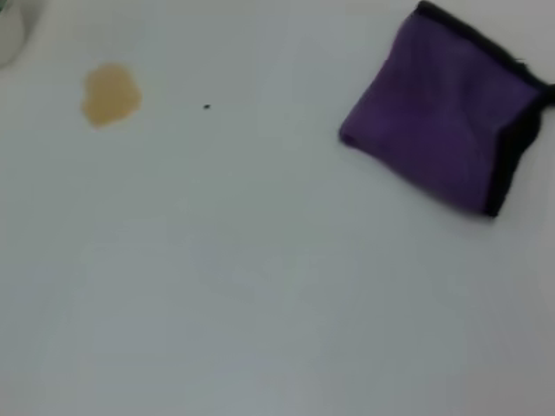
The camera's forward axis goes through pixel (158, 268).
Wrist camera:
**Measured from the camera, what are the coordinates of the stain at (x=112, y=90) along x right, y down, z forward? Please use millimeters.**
-31, -119, 565

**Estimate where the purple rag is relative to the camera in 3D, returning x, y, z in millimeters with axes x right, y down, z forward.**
179, -97, 524

